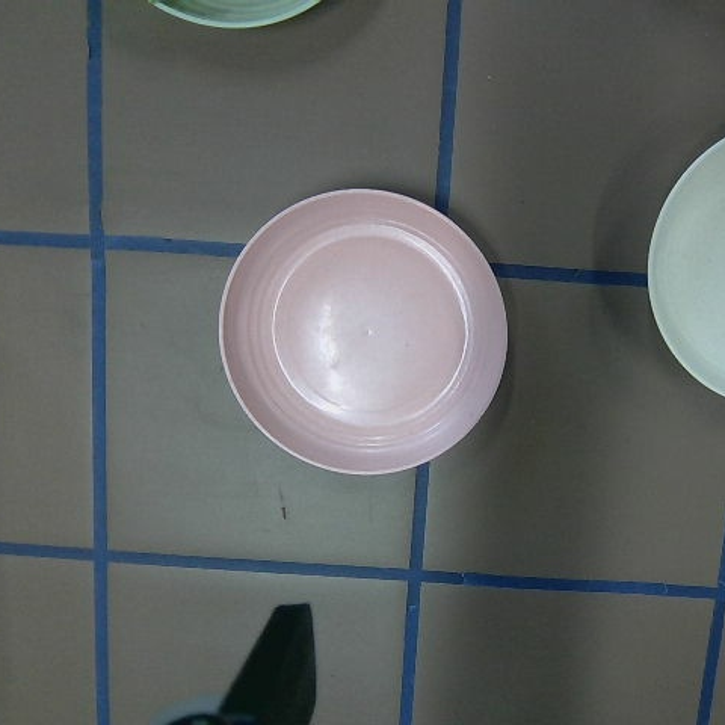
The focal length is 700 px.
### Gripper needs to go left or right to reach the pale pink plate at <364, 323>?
left

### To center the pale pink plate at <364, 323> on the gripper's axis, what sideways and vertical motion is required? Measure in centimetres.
left 9 and up 5

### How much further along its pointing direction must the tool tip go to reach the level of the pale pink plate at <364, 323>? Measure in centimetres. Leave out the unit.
36

